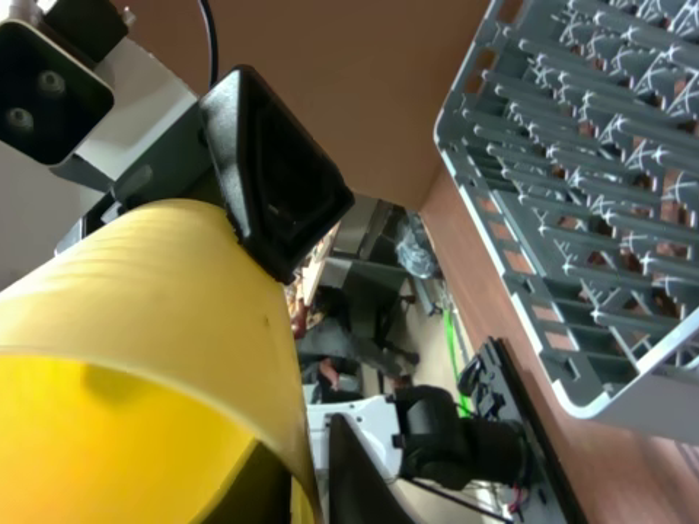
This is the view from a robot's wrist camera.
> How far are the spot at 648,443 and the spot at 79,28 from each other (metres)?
0.478
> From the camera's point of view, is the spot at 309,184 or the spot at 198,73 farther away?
spot at 198,73
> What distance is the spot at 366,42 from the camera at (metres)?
0.735
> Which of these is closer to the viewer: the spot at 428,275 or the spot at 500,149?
spot at 500,149
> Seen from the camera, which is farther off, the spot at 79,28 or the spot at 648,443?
spot at 648,443
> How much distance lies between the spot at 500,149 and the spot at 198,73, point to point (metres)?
0.474
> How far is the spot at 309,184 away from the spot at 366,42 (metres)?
0.646
